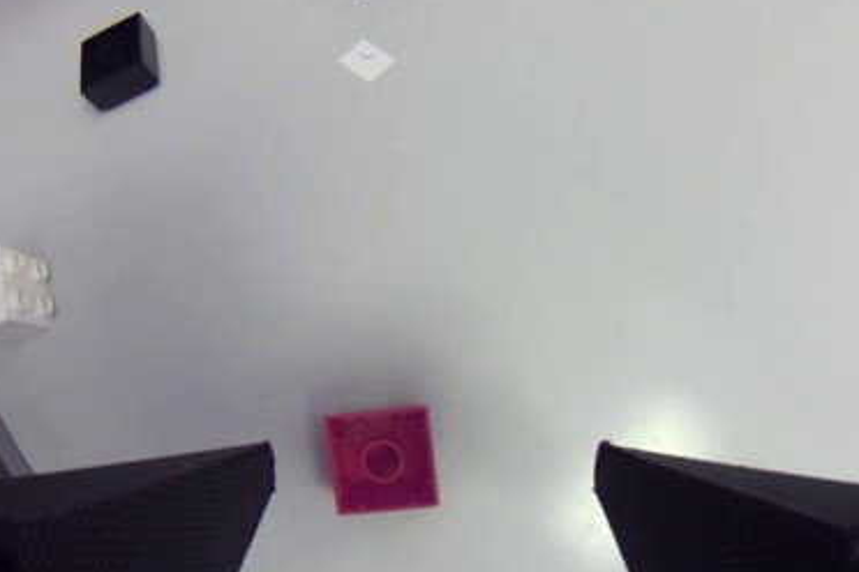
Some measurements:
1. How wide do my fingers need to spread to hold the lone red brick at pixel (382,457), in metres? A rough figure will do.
0.03
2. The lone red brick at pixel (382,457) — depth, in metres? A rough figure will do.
0.16
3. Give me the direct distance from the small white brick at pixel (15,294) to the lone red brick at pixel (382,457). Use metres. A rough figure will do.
0.15
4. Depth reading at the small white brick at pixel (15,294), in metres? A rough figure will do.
0.15
